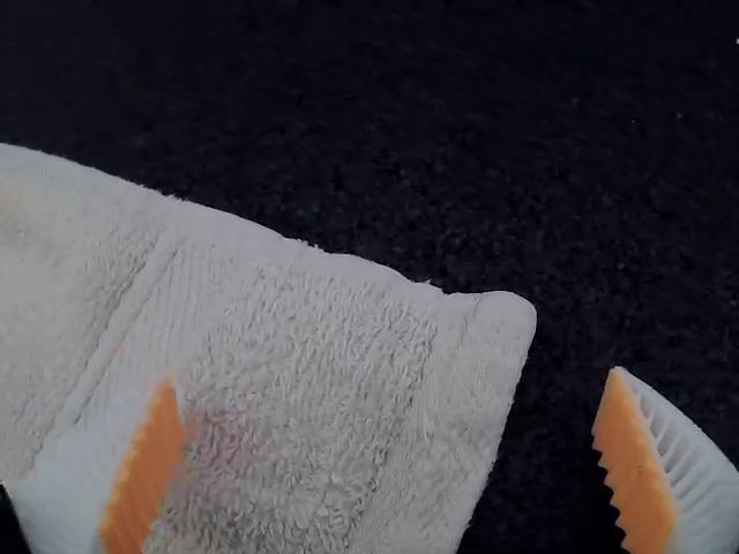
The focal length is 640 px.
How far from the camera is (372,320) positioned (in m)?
0.126

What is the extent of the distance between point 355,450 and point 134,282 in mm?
64

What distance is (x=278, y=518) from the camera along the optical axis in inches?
4.35

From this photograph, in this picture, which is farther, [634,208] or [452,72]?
[452,72]

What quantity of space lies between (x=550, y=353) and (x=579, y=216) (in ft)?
0.105

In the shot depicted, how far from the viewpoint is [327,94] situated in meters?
0.156

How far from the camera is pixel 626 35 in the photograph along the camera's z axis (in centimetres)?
15.3

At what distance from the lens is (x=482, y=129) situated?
14.4cm

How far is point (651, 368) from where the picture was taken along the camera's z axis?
115 mm

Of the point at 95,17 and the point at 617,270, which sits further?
the point at 95,17

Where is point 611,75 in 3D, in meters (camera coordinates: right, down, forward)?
(0.061, -0.055, 0.147)

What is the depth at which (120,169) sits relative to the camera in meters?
0.156

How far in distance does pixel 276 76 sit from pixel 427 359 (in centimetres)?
8.9

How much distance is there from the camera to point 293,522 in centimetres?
11.0

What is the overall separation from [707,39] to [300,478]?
0.160 metres

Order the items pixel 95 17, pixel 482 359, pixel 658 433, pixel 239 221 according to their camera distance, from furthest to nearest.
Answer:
pixel 95 17, pixel 239 221, pixel 482 359, pixel 658 433

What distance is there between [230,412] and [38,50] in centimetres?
16.9

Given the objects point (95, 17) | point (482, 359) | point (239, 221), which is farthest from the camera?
point (95, 17)

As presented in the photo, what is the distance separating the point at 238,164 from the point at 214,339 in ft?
0.152

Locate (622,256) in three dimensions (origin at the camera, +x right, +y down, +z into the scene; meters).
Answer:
(0.052, -0.007, 0.126)

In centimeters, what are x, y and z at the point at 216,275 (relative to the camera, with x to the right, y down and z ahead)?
(-3.5, -0.3, 13.5)

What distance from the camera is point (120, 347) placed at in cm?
13.0
